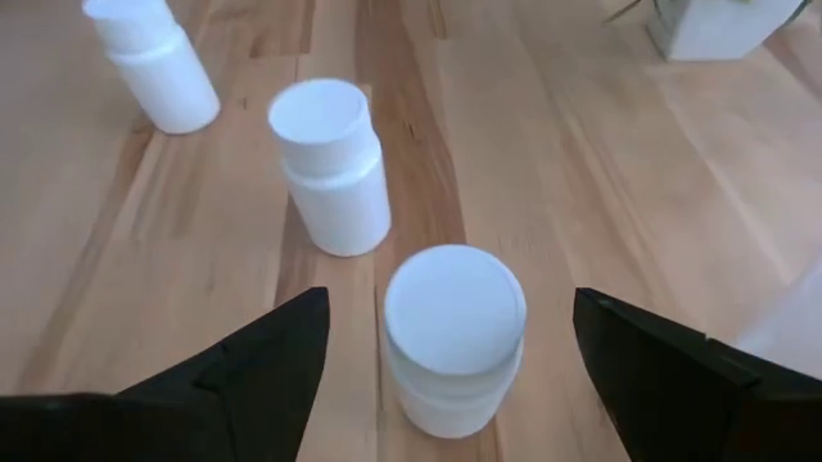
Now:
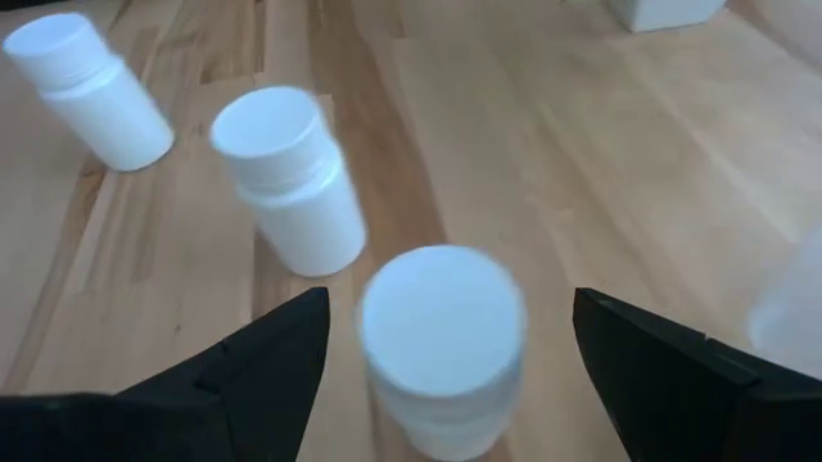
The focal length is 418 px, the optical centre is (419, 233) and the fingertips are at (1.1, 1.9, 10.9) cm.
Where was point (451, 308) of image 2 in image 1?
[465, 301]
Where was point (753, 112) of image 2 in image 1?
[769, 150]
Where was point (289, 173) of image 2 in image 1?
[333, 161]
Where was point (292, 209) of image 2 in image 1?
[330, 193]
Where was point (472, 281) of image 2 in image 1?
[485, 280]
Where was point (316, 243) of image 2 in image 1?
[347, 226]
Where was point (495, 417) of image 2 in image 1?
[492, 398]
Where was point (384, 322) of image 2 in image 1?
[405, 308]
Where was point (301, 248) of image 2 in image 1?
[332, 229]
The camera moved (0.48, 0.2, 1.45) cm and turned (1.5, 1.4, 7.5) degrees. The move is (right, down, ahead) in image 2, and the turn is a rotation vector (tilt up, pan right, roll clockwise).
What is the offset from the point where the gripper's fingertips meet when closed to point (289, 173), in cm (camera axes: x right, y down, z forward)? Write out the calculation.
Match in image 1: (333, 161)
Lens distortion: small
With the camera's turn undone = (333, 161) rotated by (-1.5, -1.4, -7.5) degrees = (315, 184)
Disparity in x = 315 - 289 = 26 px
Pixels from centre = 315 - 419 = -104 px
Depth = (focal length * move right - pixels from centre * move ahead) / disparity = (418 * 0.48 - (-104) * 1.45) / 26 = (200.64 - (-150.8)) / 26 = 351.44 / 26 = 13.5 cm
Right of the camera = (x - centre x) * depth / focal length = (289 - 419) * 13.5 / 418 = -4.2 cm
Down from the camera = (y - centre y) * depth / focal length = (173 - 233) * 13.5 / 418 = -1.9 cm
From the fingertips = (right, down, depth) - fingertips = (-4.2, -1.9, 13.5) - (1.1, 1.9, 10.9) = (-5.3, -3.8, 2.6) cm
Would closing now pinch that exact spot? no
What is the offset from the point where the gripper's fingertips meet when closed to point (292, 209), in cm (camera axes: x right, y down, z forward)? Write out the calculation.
Match in image 1: (330, 193)
Lens distortion: small
With the camera's turn undone = (330, 193) rotated by (-1.5, -1.4, -7.5) degrees = (316, 216)
Disparity in x = 316 - 292 = 24 px
Pixels from centre = 316 - 419 = -103 px
Depth = (focal length * move right - pixels from centre * move ahead) / disparity = (418 * 0.48 - (-103) * 1.45) / 24 = (200.64 - (-149.35)) / 24 = 349.99 / 24 = 14.6 cm
Right of the camera = (x - centre x) * depth / focal length = (292 - 419) * 14.6 / 418 = -4.4 cm
Down from the camera = (y - centre y) * depth / focal length = (209 - 233) * 14.6 / 418 = -0.8 cm
From the fingertips = (right, down, depth) - fingertips = (-4.4, -0.8, 14.6) - (1.1, 1.9, 10.9) = (-5.5, -2.7, 3.7) cm
Would closing now pinch that exact spot? no
